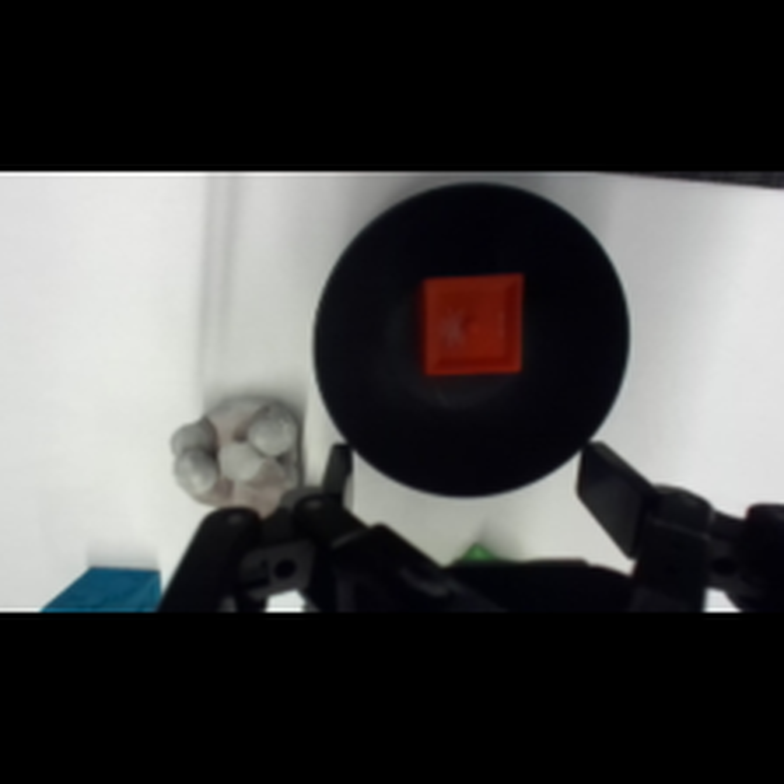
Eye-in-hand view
Is the red cube seen at 474,327's width under 0.09m?
yes
What is the depth value of the blue cube seen at 106,593?
around 0.303m
If I drew a straight line from the black bowl seen at 376,404 to the red cube seen at 474,327, how long would it be?
around 0.080m
